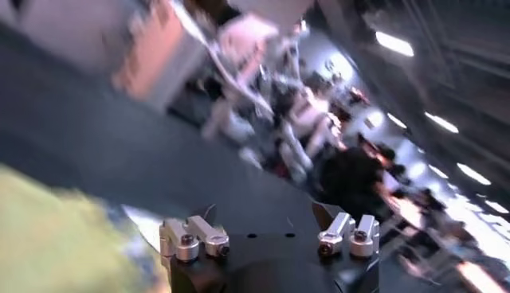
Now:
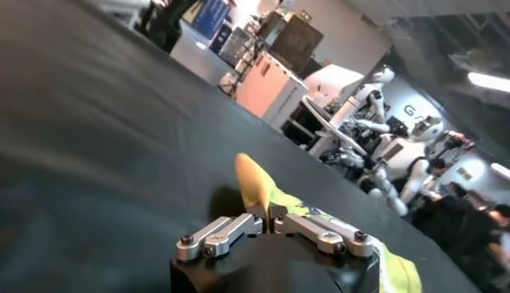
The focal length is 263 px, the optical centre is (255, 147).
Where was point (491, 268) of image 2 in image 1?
[374, 202]
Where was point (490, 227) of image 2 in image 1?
[377, 169]
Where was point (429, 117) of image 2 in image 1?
[334, 77]
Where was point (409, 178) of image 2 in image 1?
[314, 134]
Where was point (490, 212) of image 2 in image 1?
[378, 158]
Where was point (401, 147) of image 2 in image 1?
[309, 105]
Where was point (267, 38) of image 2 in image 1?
out of view
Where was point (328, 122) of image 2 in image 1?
[235, 80]
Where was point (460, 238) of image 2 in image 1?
[355, 181]
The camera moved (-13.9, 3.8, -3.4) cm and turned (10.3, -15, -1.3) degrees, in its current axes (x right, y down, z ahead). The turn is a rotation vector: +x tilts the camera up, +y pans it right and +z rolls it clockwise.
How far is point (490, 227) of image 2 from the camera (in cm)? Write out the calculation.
Same point in image 1: (377, 169)
Lens distortion: small
Corrected for the turn = (377, 169) rotated by (-10.3, 15, 1.3) degrees = (481, 231)
Disparity in x = 481 - 490 = -9 px, too small to triangulate
Depth ≈ 250.8 cm
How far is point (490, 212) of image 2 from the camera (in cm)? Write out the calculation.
Same point in image 1: (378, 158)
Lens distortion: small
Corrected for the turn = (378, 158) rotated by (-10.3, 15, 1.3) degrees = (481, 218)
Disparity in x = 481 - 490 = -9 px, too small to triangulate
Depth ≈ 254.3 cm
